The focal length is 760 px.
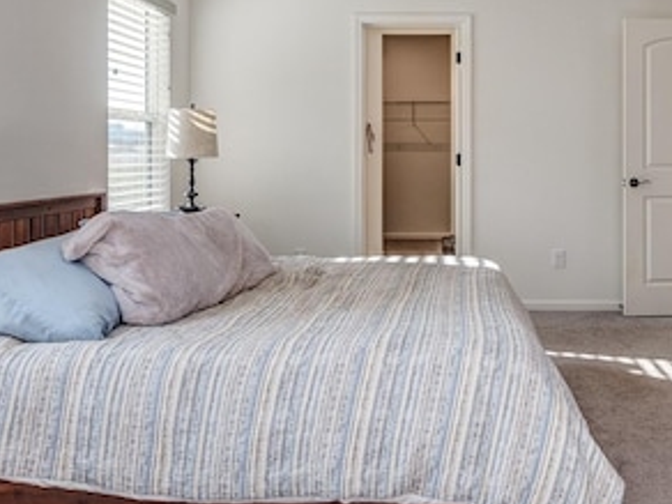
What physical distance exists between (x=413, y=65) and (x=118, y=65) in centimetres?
346

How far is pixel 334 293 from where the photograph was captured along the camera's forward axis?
278 cm

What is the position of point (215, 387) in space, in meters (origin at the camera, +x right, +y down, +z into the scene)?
(-0.29, 0.34, 2.07)

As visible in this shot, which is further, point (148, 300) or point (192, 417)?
point (148, 300)

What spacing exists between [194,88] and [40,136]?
1883 mm

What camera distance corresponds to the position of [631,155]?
4823 millimetres

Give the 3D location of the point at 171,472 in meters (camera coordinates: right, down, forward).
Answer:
(-0.40, 0.54, 2.09)

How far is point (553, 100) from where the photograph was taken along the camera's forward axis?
5012 mm

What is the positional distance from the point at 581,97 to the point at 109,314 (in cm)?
369

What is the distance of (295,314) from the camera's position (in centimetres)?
246

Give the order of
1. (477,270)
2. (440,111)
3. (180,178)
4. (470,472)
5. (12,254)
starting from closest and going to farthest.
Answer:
(470,472), (12,254), (477,270), (180,178), (440,111)

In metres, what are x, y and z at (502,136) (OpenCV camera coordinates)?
(1.16, -0.79, 5.10)

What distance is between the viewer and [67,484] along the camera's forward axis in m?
2.16

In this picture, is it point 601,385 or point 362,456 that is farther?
point 601,385

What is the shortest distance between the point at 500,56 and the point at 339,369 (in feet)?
11.8

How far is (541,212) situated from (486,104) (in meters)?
0.84

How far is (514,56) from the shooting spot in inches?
197

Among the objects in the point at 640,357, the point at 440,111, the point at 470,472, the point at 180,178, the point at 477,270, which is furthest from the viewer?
the point at 440,111

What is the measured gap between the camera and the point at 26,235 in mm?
3439

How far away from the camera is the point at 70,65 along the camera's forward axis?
3.79 meters

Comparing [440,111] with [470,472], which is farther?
[440,111]

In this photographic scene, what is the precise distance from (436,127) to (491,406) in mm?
5550

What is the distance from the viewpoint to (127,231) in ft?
8.41
